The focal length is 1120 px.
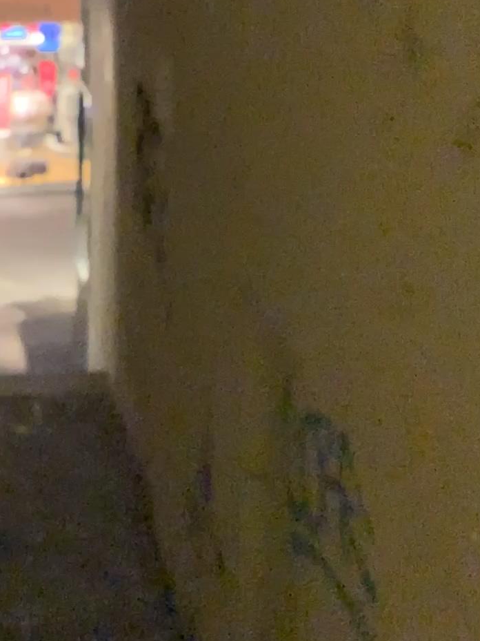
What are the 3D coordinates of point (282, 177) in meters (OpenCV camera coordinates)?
(0.09, -0.29, 2.27)

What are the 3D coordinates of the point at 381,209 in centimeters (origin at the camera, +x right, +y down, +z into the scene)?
(22, -17, 173)

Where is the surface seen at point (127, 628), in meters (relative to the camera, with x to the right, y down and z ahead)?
(-0.39, 1.05, 3.93)

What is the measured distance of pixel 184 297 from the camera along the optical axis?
345 cm

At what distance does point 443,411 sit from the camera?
1537 millimetres

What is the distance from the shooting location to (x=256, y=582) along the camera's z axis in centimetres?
284

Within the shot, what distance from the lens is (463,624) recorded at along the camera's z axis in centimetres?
160

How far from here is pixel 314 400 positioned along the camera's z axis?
2.19m

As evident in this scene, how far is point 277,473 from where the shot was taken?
257 cm

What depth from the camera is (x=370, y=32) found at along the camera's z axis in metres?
1.73

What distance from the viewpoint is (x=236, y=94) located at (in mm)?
2611

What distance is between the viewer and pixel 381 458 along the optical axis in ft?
6.00
